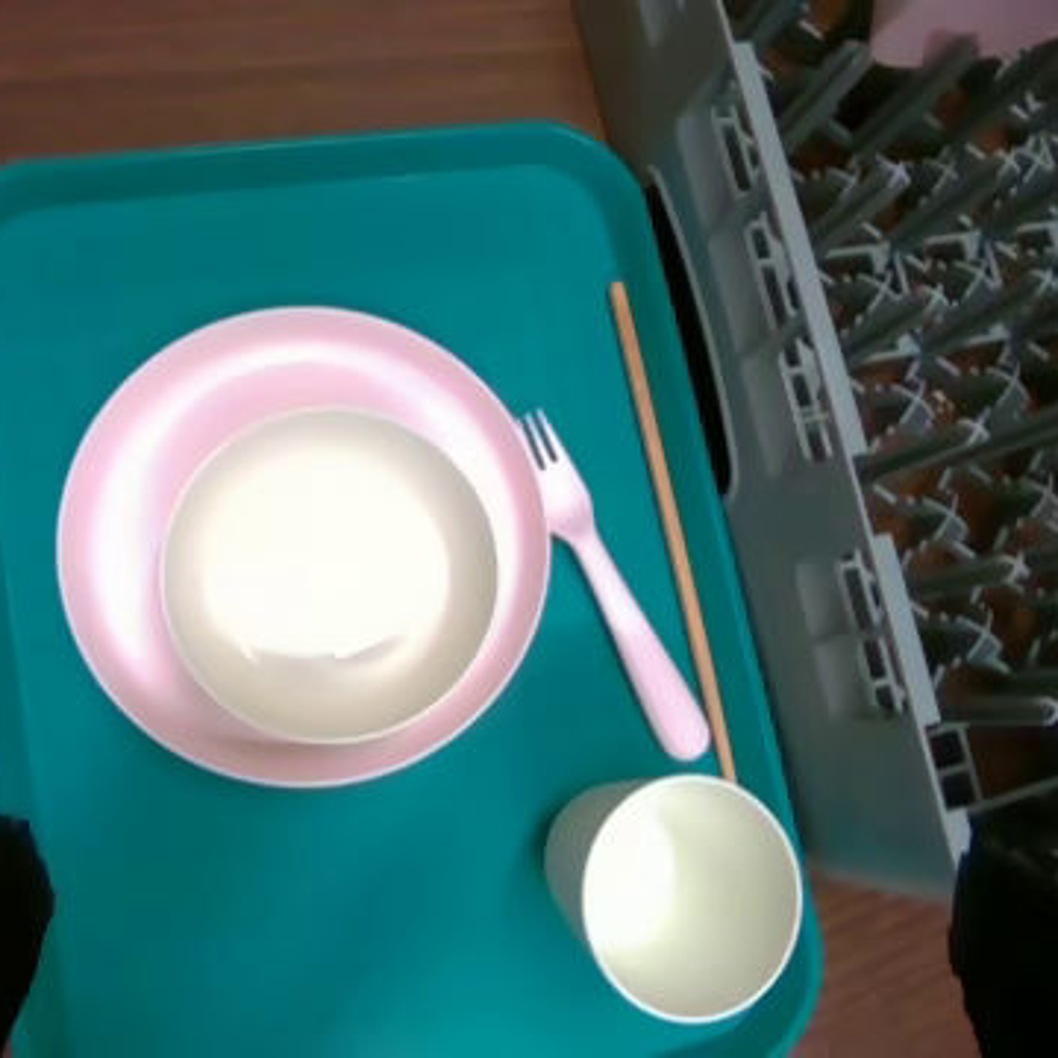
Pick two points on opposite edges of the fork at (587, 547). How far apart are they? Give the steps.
Real span ≈ 15.8 cm
Opposite edges: (524, 424), (695, 758)
Apparent span = √((695 - 524)² + (758 - 424)²) = 375 px
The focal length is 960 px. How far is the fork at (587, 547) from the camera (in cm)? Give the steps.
Depth = focal length × real span / apparent span = 960 × 15.8 / 375 = 40.4 cm
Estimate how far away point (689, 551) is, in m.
0.42
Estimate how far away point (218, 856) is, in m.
0.36
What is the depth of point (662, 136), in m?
0.41
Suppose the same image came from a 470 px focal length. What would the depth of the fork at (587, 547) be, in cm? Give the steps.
Depth = focal length × real span / apparent span = 470 × 15.8 / 375 = 19.8 cm
